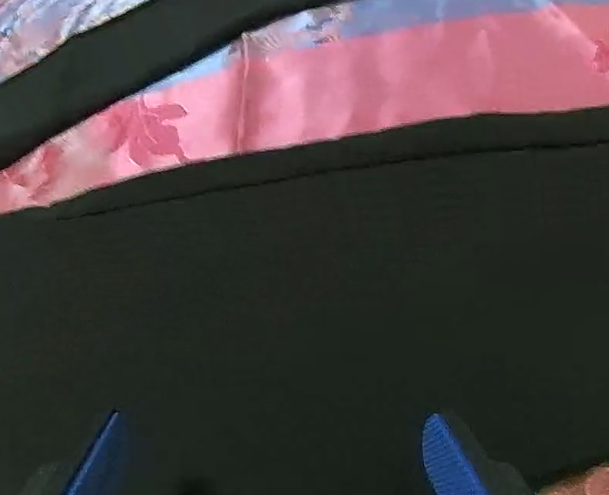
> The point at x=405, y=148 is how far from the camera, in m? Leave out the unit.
0.206
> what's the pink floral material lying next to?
black cloth
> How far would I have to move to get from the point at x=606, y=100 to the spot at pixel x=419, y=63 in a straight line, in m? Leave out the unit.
0.110
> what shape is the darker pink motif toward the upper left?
leafy, like a flower or leaf sprig
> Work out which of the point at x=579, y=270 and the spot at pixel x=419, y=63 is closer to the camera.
point at x=579, y=270
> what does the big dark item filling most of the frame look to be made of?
fabric
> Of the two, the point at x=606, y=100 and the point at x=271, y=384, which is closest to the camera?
point at x=271, y=384
